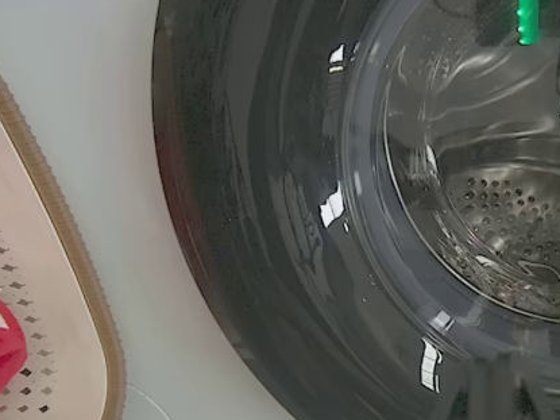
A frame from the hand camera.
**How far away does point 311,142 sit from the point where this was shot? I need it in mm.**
381

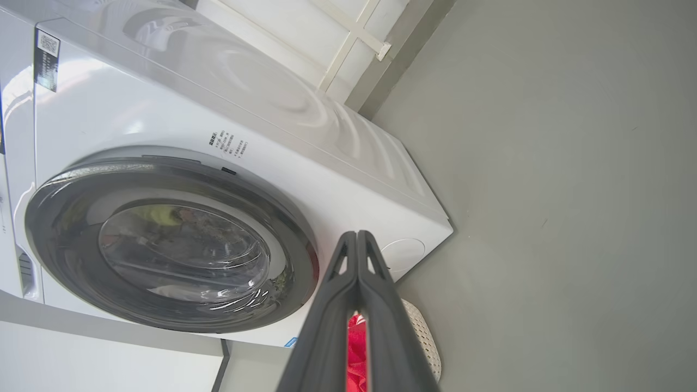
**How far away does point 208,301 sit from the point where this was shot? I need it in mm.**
558

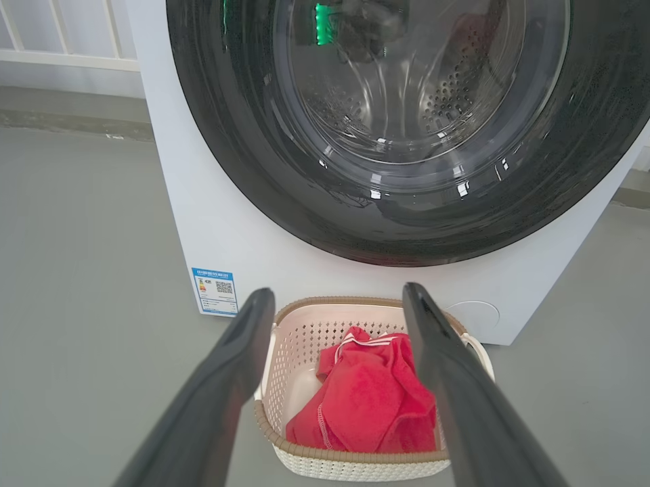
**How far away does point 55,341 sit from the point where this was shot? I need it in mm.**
542

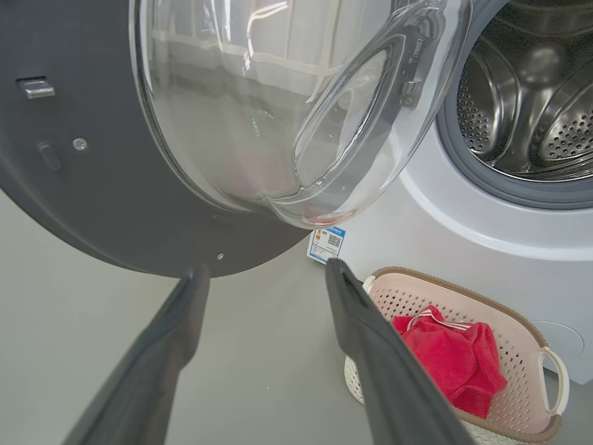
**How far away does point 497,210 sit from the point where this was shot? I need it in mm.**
467

